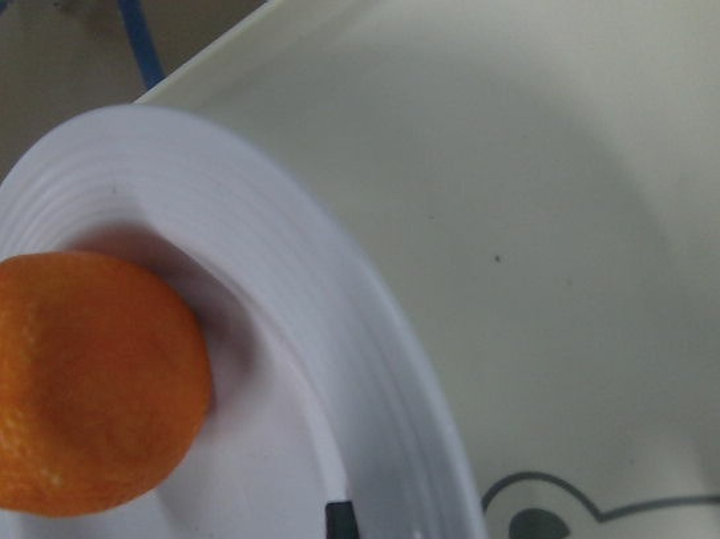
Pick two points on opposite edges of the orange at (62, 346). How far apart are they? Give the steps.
True size ≈ 6.5 cm
Edge pixels: (62, 252), (62, 515)
Size in the image = 515 − 252 = 263 px
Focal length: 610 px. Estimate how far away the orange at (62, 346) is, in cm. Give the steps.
Depth = focal length × true size ÷ size in the image = 610 × 6.5 ÷ 263 = 15.1 cm
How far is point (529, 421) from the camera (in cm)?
16.3
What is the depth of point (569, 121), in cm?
15.4
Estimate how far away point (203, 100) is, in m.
0.219
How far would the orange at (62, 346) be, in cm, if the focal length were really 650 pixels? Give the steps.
Depth = focal length × true size ÷ size in the image = 650 × 6.5 ÷ 263 = 16.1 cm
